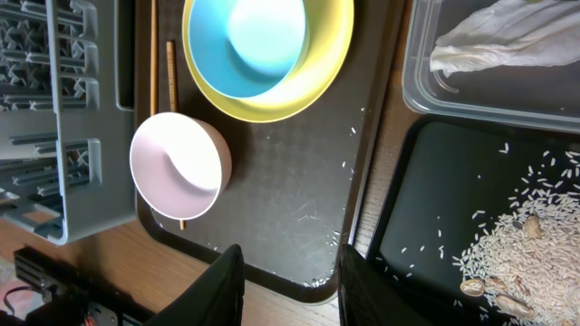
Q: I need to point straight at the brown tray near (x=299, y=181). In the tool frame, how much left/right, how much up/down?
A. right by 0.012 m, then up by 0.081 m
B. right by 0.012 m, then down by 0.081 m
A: B.
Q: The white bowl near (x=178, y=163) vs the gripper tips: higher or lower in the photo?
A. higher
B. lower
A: A.
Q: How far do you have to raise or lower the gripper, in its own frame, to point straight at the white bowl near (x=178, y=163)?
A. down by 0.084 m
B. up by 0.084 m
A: A.
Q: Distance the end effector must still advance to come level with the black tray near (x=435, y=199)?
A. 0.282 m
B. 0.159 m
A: B.
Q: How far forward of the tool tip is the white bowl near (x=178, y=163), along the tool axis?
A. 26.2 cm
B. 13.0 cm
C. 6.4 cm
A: A.
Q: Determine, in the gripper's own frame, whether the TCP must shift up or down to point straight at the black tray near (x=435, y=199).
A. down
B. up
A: A.
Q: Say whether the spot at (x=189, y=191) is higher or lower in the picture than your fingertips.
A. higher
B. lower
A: A.
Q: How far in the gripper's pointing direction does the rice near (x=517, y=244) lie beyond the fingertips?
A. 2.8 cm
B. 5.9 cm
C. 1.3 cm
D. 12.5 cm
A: D.
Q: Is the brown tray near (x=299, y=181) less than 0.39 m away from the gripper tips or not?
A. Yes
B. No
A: A.
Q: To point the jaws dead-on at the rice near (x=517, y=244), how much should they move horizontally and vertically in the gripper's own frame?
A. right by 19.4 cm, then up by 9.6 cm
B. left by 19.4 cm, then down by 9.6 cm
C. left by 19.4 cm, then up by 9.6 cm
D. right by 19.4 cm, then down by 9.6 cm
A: D.
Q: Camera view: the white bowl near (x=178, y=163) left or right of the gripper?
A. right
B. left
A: B.
